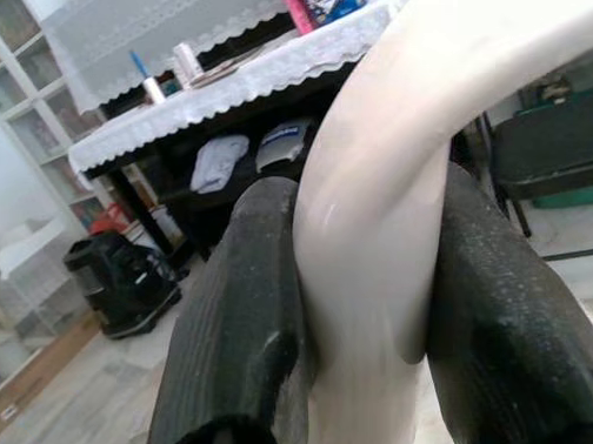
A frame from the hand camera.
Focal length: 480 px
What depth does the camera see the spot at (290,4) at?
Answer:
1.22 m
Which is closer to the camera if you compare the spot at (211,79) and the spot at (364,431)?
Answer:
the spot at (364,431)
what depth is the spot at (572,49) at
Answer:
0.07 m
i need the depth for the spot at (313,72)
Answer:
1.28 m
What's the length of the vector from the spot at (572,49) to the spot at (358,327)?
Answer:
0.06 m
